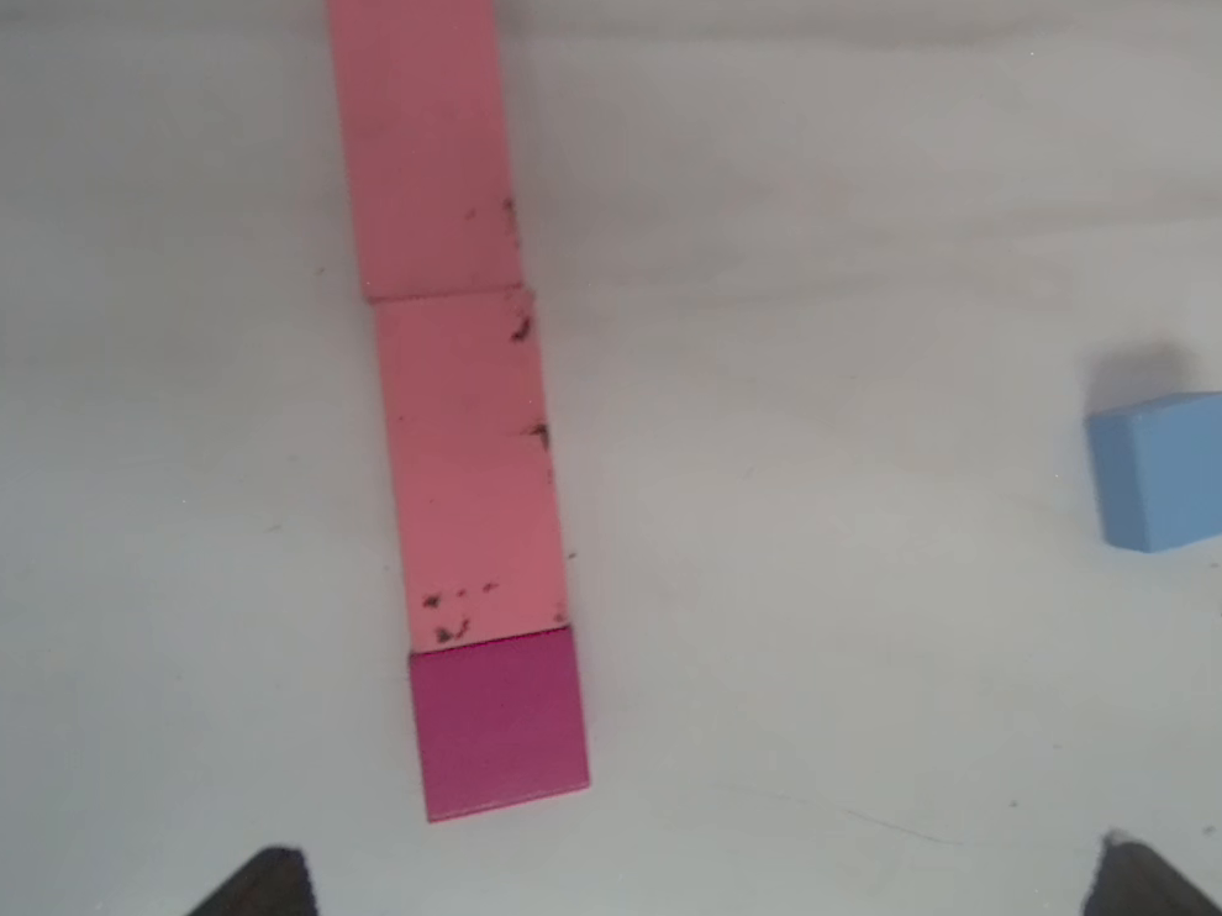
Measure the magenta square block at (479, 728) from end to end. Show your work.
Real size ≈ 3.0 cm
Endpoints: (418, 739), (583, 710)
Apparent size = √((583 − 418)² + (739 − 710)²) = 168 px
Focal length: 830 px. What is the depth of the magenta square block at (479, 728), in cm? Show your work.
Depth = focal length × real size / apparent size = 830 × 3.0 / 168 = 14.8 cm
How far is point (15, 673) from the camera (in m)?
0.148
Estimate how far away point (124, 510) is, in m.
0.152
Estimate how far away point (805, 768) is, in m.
0.183
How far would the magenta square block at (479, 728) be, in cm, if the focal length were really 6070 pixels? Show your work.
Depth = focal length × real size / apparent size = 6070 × 3.0 / 168 = 108.4 cm
